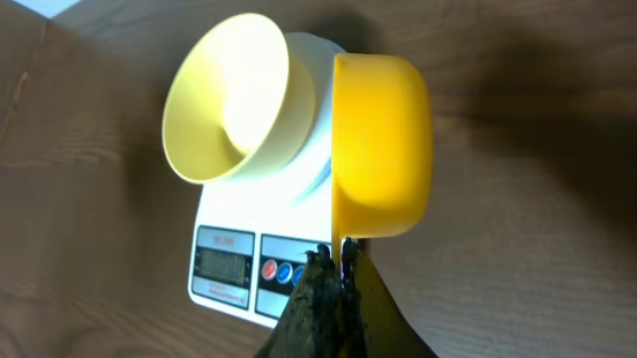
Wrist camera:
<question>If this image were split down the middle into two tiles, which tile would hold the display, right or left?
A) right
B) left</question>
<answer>B</answer>
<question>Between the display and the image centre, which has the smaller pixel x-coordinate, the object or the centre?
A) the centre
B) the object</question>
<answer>B</answer>
